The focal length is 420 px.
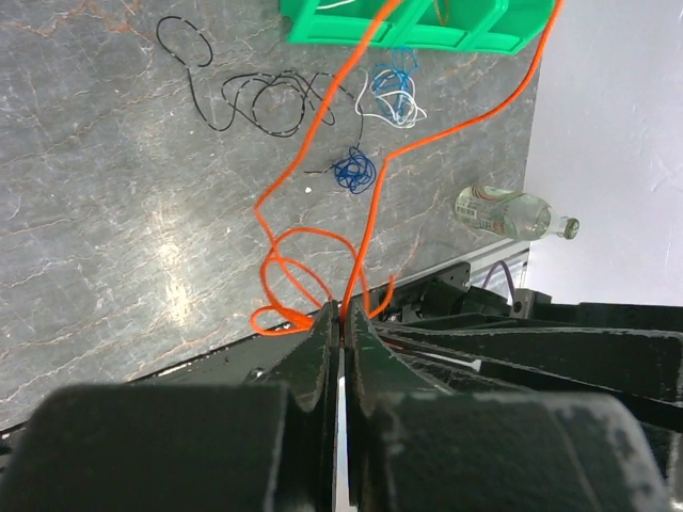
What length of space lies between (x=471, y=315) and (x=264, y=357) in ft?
1.060

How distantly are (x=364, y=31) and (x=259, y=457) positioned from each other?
17.02 inches

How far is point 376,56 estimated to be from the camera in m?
0.460

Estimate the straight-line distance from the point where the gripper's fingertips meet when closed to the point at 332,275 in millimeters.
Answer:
364

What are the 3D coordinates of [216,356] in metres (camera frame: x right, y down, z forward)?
(-0.139, 0.105, 0.439)

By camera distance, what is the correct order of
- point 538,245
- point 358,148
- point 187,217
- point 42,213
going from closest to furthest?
point 42,213, point 187,217, point 358,148, point 538,245

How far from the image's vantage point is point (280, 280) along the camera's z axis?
18.28 inches

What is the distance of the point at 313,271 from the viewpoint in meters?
0.492

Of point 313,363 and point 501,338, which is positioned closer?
point 313,363

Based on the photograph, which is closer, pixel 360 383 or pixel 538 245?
pixel 360 383

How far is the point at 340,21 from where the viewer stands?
0.370m

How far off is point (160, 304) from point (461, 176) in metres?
0.448

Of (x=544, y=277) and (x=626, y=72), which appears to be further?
(x=544, y=277)

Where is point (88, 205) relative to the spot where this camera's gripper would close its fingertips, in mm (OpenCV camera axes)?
(-202, -60, 176)

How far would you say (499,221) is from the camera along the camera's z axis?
57.4cm

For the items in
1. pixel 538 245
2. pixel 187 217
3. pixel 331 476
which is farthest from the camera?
pixel 538 245

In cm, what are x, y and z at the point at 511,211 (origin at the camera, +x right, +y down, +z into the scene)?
(22.0, -6.1, 56.1)

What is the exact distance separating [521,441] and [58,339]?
0.400 metres

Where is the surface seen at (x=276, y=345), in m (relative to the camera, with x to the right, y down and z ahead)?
(-0.083, 0.103, 0.487)

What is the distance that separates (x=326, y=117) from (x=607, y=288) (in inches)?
23.21

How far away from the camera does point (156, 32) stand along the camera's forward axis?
0.321m

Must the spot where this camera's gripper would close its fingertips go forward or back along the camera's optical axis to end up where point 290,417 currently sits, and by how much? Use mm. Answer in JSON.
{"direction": "back", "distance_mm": 110}

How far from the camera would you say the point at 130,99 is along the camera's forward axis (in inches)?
12.73

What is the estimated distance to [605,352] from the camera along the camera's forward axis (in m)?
0.136

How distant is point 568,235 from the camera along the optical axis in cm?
52.4

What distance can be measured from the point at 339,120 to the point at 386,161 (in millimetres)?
79

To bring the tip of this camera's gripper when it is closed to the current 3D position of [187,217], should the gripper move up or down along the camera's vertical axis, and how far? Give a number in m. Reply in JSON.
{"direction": "up", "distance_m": 0.056}
